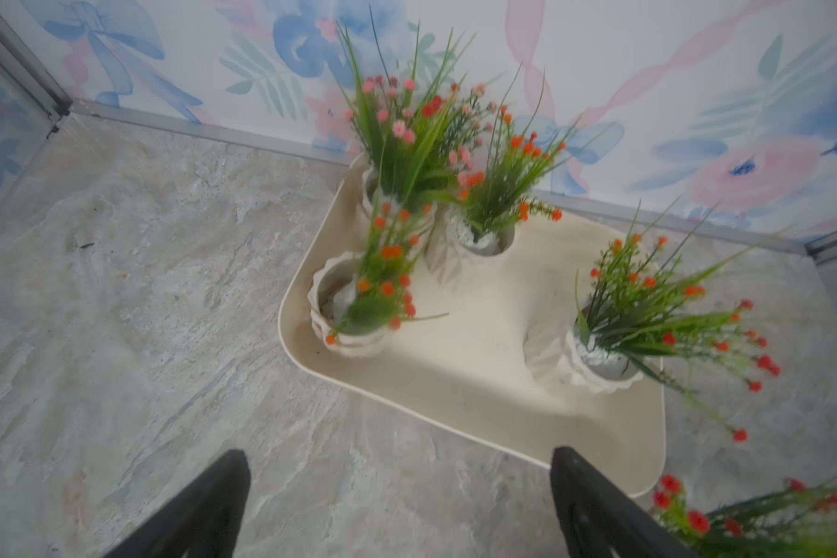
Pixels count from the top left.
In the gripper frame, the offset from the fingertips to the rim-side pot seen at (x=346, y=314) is 0.048 m to the left, 0.061 m down and 0.174 m forward.
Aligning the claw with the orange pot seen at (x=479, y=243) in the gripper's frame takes 0.084 m to the right and 0.028 m down.
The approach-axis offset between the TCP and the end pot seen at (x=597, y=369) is 0.177 m.
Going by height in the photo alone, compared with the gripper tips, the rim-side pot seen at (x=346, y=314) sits higher.
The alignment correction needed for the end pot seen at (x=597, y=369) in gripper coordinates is 0.195 m to the right and 0.123 m down.
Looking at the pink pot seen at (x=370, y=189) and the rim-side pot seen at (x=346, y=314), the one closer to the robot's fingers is the rim-side pot.
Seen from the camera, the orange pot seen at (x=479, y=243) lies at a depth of 0.334 m.
